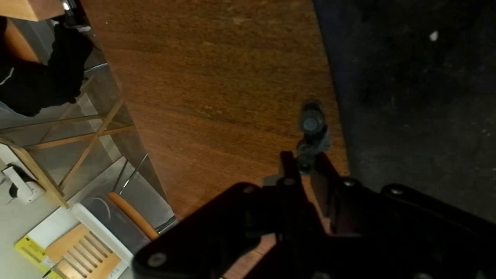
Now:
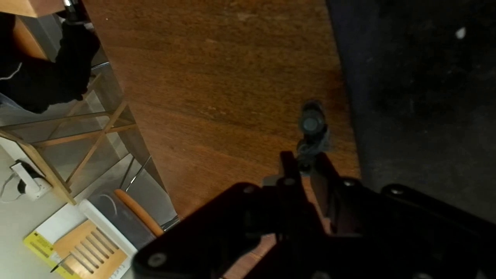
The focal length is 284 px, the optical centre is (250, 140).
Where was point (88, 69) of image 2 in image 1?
[82, 72]
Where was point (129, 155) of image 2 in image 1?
[122, 158]
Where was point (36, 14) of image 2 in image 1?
[37, 18]
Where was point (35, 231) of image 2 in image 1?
[27, 235]
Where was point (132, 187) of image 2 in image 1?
[125, 190]
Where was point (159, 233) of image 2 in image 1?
[153, 236]
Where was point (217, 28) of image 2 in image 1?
[214, 31]
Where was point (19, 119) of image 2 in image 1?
[10, 123]
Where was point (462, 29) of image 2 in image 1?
[435, 32]
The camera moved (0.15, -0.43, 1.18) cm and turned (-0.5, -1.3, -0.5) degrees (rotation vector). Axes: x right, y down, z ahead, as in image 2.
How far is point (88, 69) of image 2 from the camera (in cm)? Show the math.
Match in image 1: (82, 72)
Lens distortion: small
Corrected for the turn = (82, 72) rotated by (0.5, 1.3, 0.5) degrees = (91, 69)
Shift in x = 91 - 88 = 3 px, too small to triangulate
Estimated depth ≈ 127.8 cm
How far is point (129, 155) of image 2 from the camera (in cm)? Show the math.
Match in image 1: (122, 158)
Lens distortion: small
Corrected for the turn = (122, 158) rotated by (0.5, 1.3, 0.5) degrees = (130, 154)
Shift in x = 130 - 129 = 1 px, too small to triangulate
Estimated depth ≈ 235.5 cm
